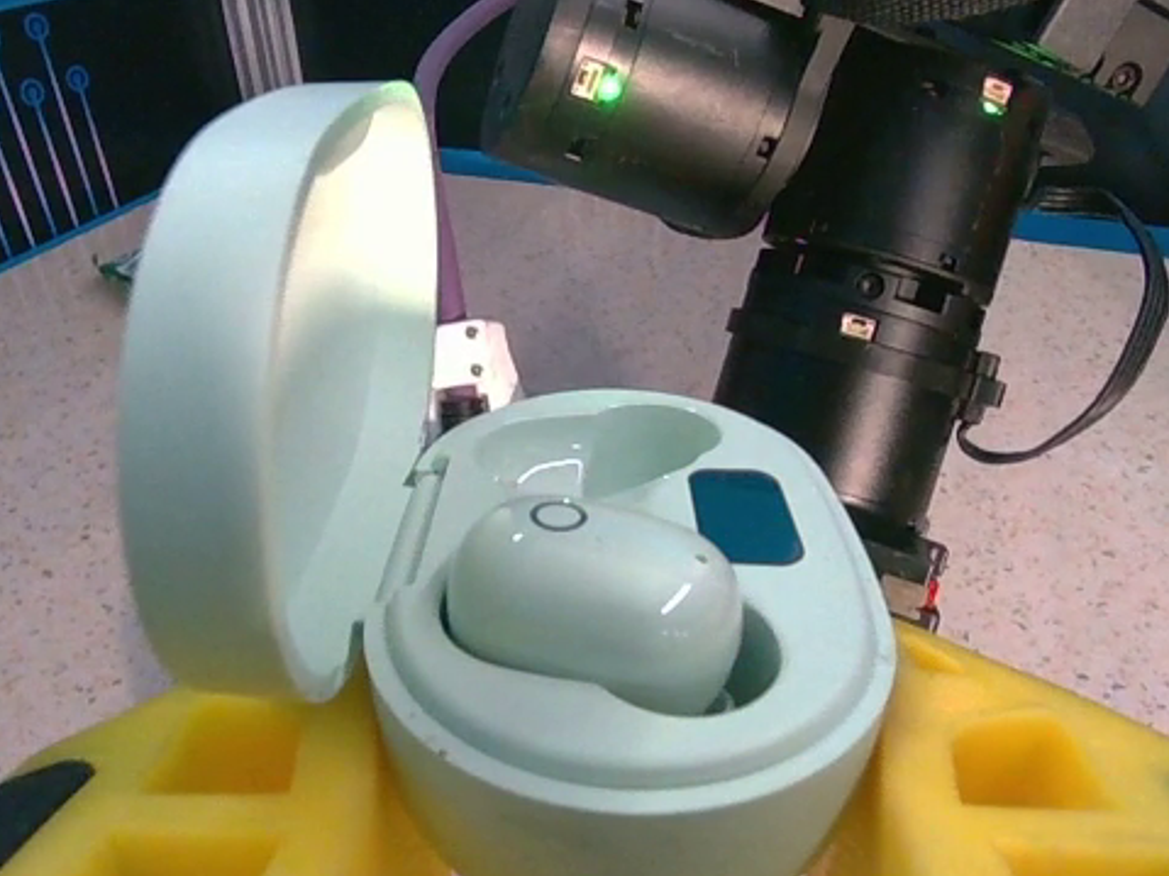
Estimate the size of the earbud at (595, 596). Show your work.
Physical size ≈ 2.0 cm
Edge pixels: (454, 554), (739, 639)
Apparent size = √((739 − 454)² + (639 − 554)²) = 297 px
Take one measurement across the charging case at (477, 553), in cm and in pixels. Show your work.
Physical size ≈ 5.6 cm
Edge pixels: (146, 245), (808, 861)
Apparent size = √((808 − 146)² + (861 − 245)²) = 904 px
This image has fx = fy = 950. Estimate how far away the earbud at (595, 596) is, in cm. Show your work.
Depth = focal length × physical size / apparent size = 950 × 2.0 / 297 = 6.4 cm
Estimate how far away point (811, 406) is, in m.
0.207
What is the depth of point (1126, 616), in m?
0.319
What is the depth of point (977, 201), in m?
0.206
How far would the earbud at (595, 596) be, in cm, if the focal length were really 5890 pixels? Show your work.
Depth = focal length × physical size / apparent size = 5890 × 2.0 / 297 = 39.7 cm
